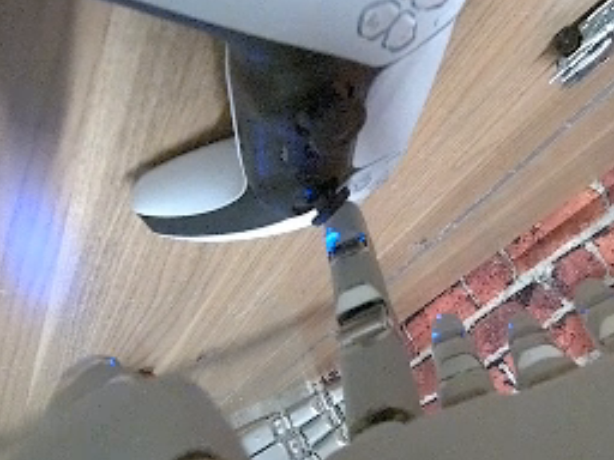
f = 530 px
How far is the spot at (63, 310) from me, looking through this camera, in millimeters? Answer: 321 millimeters from the camera.
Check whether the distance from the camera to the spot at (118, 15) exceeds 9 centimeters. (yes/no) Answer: yes
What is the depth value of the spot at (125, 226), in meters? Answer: The camera is 0.270 meters from the spot at (125, 226).
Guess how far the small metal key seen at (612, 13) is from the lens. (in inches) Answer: The depth is 10.2 inches.
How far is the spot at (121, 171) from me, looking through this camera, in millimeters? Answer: Its depth is about 231 millimeters.
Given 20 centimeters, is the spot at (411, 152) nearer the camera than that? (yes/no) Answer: no
